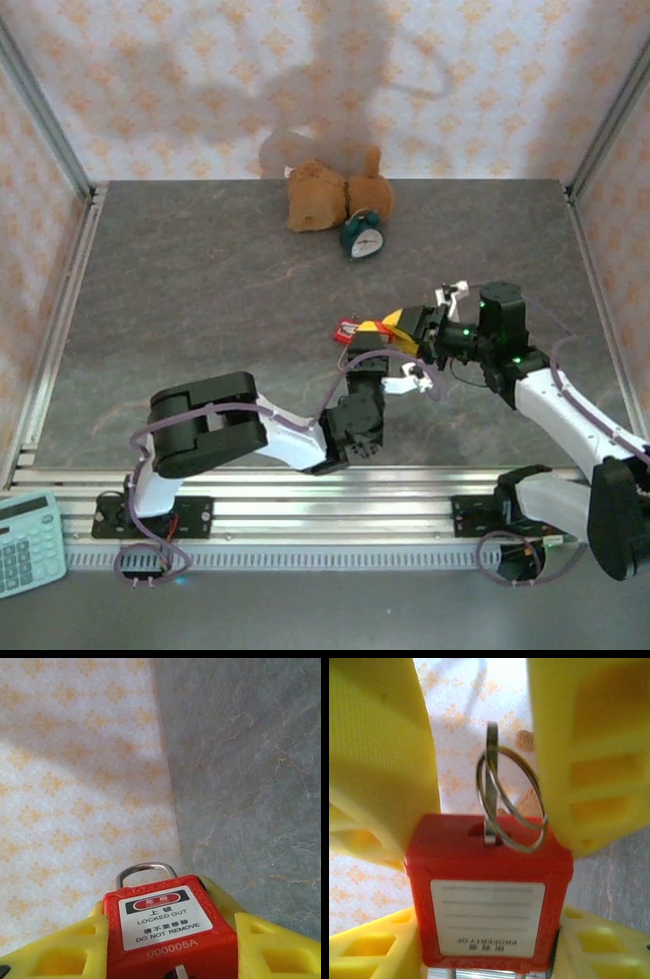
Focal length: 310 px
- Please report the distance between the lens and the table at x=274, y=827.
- 33.8 centimetres
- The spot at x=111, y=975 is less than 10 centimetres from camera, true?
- yes
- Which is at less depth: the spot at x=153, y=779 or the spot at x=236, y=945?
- the spot at x=236, y=945
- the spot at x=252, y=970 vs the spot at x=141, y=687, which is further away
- the spot at x=141, y=687
